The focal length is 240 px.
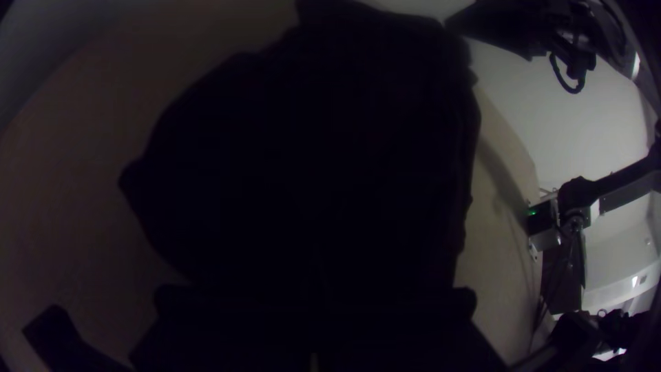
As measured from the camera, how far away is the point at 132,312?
0.10 meters

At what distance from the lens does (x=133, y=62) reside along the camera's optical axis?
0.464ft

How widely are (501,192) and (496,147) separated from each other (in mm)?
94

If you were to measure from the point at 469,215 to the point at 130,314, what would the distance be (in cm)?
31.0

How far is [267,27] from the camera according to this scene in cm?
20.6

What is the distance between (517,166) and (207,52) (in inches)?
20.62

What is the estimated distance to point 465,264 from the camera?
19.5 centimetres

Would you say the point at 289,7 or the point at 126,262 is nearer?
the point at 126,262

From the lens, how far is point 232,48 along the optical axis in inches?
7.13

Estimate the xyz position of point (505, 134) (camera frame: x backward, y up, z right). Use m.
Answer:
(-0.355, 0.113, 0.386)

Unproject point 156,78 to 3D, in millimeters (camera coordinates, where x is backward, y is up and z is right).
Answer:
(-146, 91, -128)

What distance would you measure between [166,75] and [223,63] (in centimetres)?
5.1

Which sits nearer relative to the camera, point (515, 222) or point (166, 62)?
point (166, 62)

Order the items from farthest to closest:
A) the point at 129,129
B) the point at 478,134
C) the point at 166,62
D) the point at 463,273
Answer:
the point at 478,134, the point at 463,273, the point at 166,62, the point at 129,129

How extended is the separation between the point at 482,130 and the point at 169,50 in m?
0.43

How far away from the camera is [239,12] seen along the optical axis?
0.667 feet

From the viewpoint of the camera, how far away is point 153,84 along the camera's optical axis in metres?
0.14

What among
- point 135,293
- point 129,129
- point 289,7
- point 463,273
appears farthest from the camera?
point 289,7

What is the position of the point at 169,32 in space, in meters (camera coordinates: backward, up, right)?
(-0.163, 0.156, -0.143)

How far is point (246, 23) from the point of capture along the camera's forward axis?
200 mm

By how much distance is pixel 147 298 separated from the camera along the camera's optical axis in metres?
0.10

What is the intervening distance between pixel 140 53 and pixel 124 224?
0.515 ft
